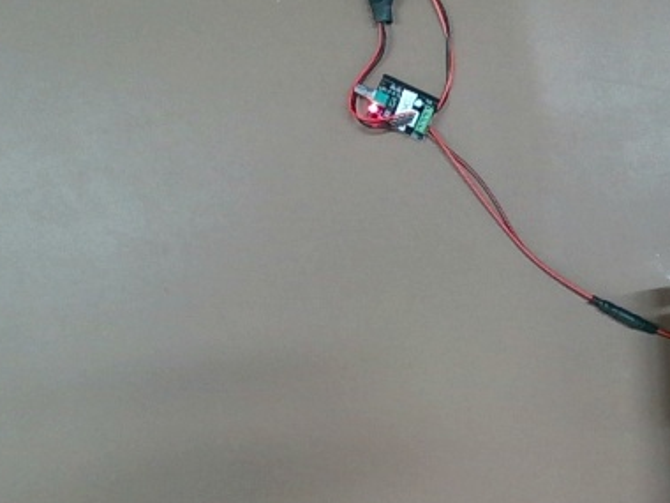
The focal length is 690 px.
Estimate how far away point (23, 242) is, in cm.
57.8
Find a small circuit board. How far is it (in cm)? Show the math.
Pixel: (399, 103)
Edge pixels: (358, 86), (431, 121)
Size in pixels = √((431 - 358)² + (121 - 86)²) = 81 px
True size ≈ 6.4 cm
Distance from the camera = focal length × true size / size in pixels = 690 × 6.4 / 81 = 54.5 cm
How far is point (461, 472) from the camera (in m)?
0.59
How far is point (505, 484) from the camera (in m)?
0.59
